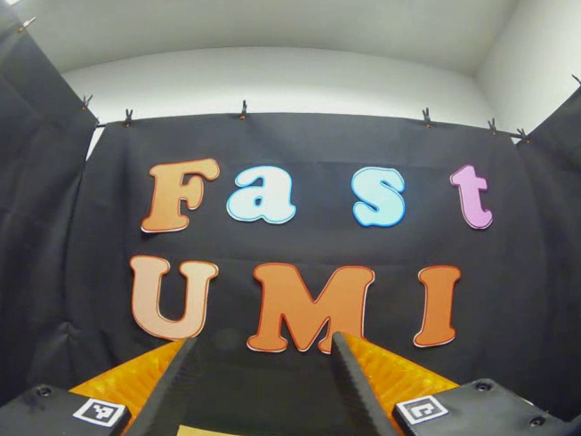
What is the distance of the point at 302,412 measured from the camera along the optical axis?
0.67 m

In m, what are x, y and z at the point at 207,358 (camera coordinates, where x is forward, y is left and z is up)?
(0.720, 0.230, -0.473)

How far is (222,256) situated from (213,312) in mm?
192

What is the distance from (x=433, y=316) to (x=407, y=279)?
15.9 cm

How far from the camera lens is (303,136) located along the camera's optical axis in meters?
0.97

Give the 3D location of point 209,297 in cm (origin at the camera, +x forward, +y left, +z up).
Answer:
(77.6, 23.0, -26.6)

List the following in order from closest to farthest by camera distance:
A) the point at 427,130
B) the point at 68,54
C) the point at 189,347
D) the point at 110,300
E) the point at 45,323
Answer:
the point at 189,347 → the point at 45,323 → the point at 110,300 → the point at 427,130 → the point at 68,54

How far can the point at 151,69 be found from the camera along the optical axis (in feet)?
5.84

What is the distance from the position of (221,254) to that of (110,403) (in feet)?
2.52

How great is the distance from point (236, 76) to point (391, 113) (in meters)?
1.14

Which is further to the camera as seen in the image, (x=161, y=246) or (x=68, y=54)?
(x=68, y=54)

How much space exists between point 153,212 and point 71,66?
97.64 inches

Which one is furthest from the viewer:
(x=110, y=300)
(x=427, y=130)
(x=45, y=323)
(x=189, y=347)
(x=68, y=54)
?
(x=68, y=54)

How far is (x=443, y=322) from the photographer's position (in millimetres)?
718

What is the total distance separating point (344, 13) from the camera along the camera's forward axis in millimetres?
1430

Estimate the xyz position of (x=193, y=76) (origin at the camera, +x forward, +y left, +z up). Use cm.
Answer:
(177.9, 69.3, 118.9)

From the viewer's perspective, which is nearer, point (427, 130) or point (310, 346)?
point (310, 346)

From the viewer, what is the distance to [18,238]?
0.55 meters

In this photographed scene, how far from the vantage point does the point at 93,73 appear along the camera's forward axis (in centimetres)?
176.2

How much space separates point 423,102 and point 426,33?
0.63 metres

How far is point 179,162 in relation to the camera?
0.96 meters

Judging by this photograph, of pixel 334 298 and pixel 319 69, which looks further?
pixel 319 69

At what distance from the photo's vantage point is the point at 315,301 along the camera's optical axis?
756 mm
